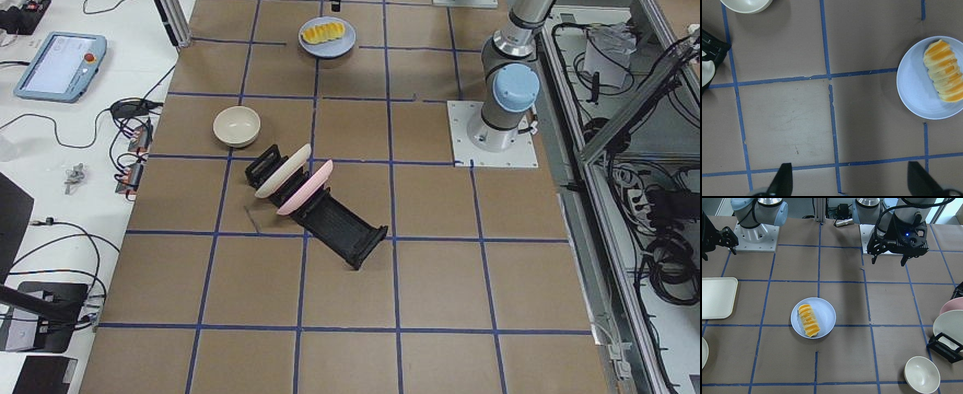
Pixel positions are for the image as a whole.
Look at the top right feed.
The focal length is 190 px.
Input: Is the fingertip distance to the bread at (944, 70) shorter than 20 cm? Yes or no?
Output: No
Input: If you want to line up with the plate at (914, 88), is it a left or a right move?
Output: Right
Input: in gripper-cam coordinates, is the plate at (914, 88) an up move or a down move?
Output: Up
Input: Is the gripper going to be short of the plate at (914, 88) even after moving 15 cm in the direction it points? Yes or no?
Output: Yes
